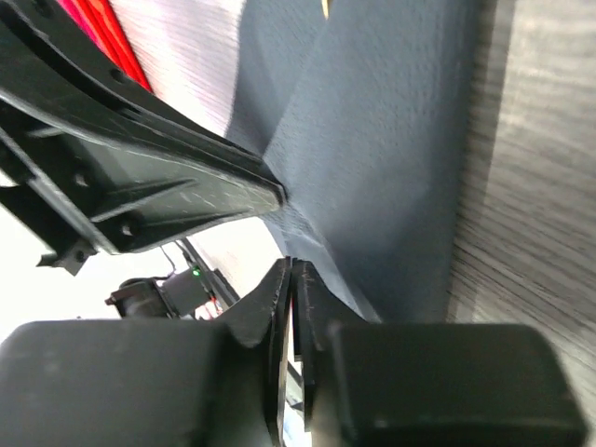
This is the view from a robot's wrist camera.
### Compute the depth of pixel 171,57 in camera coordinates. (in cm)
About 22 cm.

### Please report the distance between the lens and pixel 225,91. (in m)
About 0.17 m.

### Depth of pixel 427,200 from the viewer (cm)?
About 9 cm.

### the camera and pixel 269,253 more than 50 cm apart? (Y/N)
N.

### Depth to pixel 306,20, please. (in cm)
About 10 cm.

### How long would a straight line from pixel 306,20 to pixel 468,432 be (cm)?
About 10 cm.

